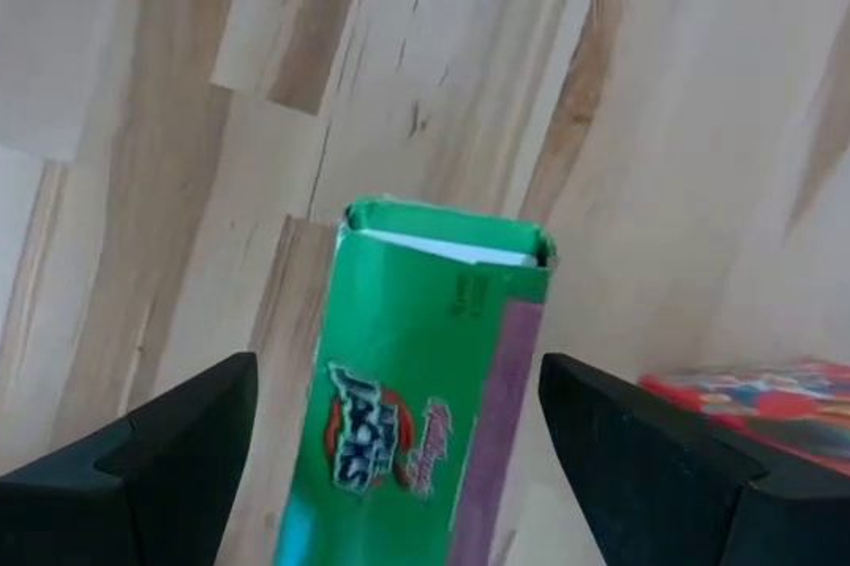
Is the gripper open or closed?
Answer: Open
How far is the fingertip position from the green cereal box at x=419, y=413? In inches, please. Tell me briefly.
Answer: The green cereal box at x=419, y=413 is 1.0 inches away.
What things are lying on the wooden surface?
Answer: A green cereal box and a red printed package
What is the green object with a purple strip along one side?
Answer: It is a box of Apple Jacks cereal.
